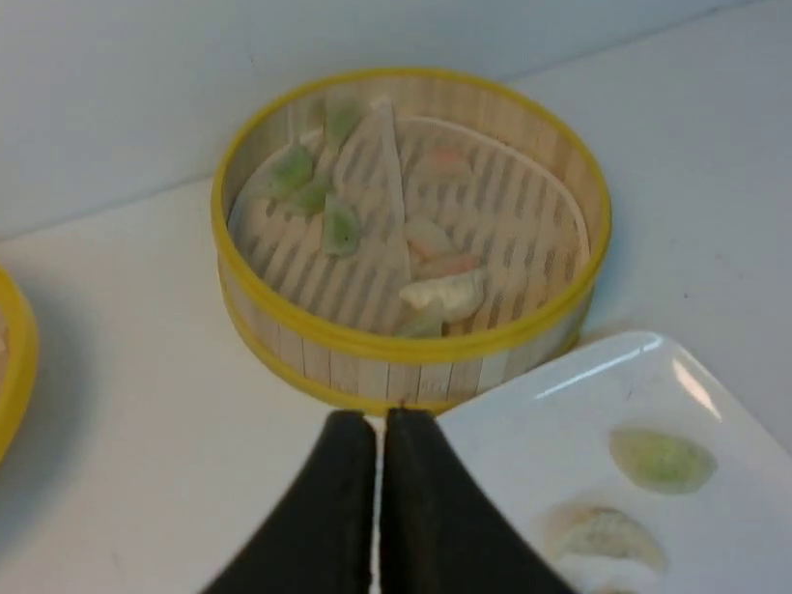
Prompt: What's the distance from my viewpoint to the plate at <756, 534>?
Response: 491 mm

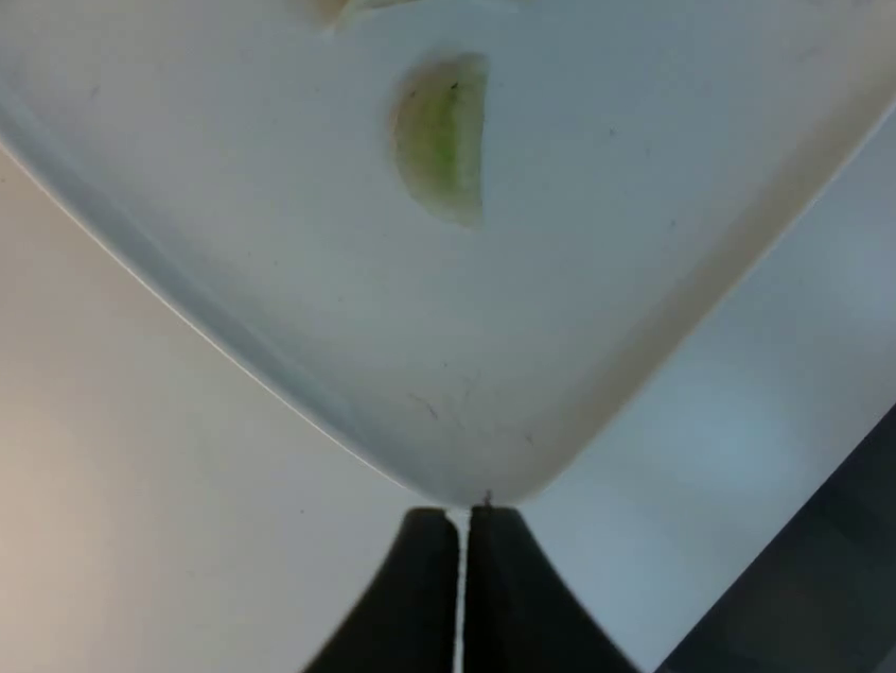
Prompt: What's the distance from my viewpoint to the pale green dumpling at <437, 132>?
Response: 275 mm

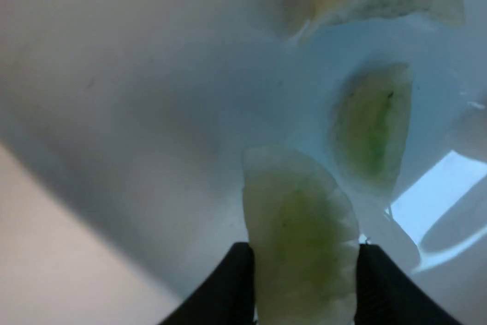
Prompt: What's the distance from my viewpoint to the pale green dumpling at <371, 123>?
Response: 152 mm

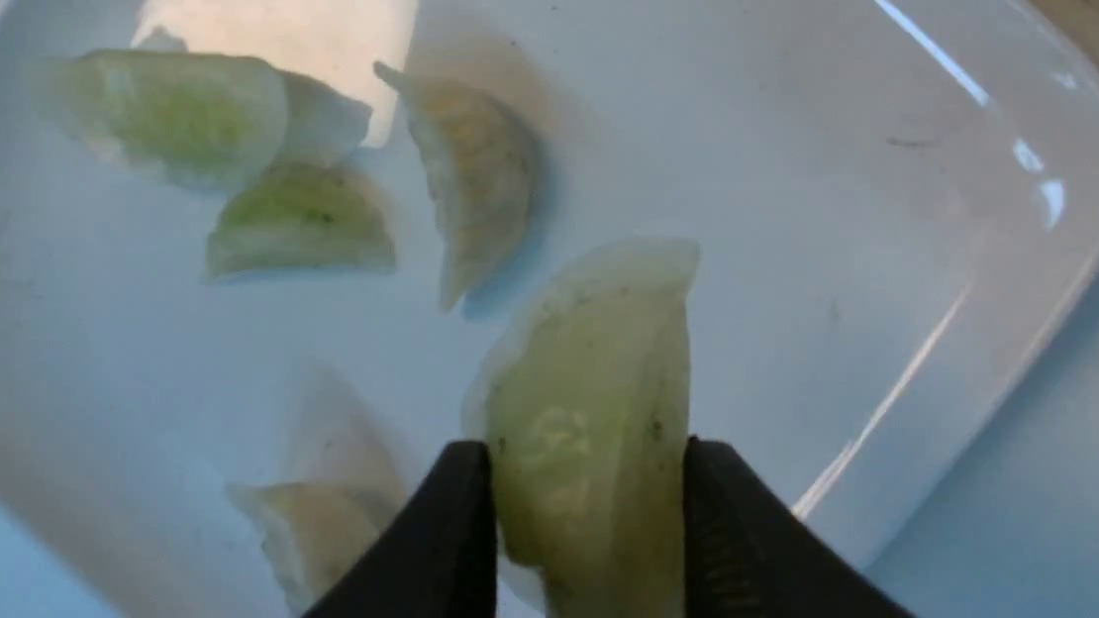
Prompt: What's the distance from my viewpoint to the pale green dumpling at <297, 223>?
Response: 222 mm

